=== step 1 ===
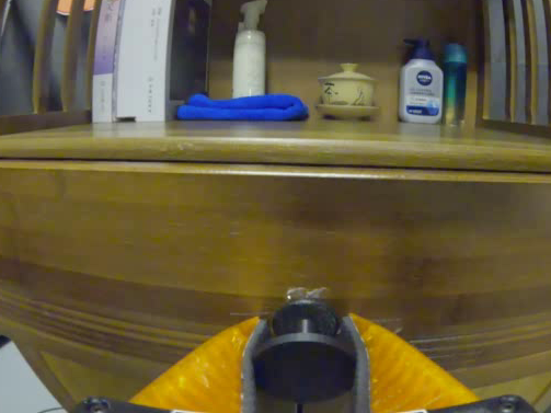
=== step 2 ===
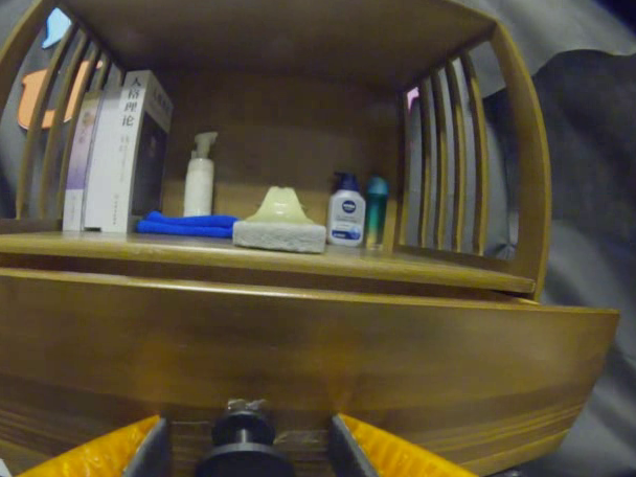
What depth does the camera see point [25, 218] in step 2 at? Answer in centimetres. approx. 28.3 cm
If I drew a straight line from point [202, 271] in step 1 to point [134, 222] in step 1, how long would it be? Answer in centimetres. approx. 4.1 cm
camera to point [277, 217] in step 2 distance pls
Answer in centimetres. approx. 25.3 cm
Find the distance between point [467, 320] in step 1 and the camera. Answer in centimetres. approx. 15.8 cm
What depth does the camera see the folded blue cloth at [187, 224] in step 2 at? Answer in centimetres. approx. 40.8 cm
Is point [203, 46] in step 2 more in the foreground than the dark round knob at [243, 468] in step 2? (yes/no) no
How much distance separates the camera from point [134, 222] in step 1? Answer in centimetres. approx. 15.7 cm
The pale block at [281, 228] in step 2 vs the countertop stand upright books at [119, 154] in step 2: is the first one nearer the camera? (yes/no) yes
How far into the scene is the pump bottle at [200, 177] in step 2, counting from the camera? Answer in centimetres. approx. 51.6 cm
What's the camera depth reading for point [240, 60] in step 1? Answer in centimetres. approx. 45.1 cm
